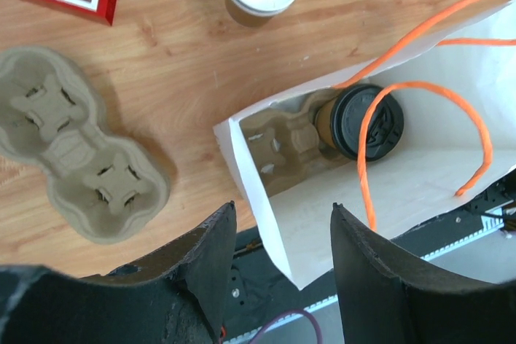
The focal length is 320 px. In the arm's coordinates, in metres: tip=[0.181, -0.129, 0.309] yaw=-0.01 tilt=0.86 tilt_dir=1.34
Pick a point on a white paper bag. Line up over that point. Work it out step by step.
White paper bag: pixel (492, 73)
Spot straight below the gripper: (267, 198)
Error right in the image ≈ 0.181 m
Error up in the image ≈ 0.091 m
Image right, in the arm's axes = (cos(yaw), sin(yaw)) = (cos(-0.01), sin(-0.01)) = (1.000, -0.010)
Image up, in the arm's axes = (-sin(yaw), cos(yaw)) = (0.010, 1.000)
Move = error right · image right + error up · image up = 0.181 · (1.000, -0.010) + 0.091 · (0.010, 1.000) = (0.182, 0.089) m
Goal = tip + move = (0.181, -0.129) + (0.182, 0.089) = (0.363, -0.040) m
Length of the move = √(0.182² + 0.089²) = 0.203 m
Already lined up (within 0.02 m)? 0.203 ≥ 0.02, so no
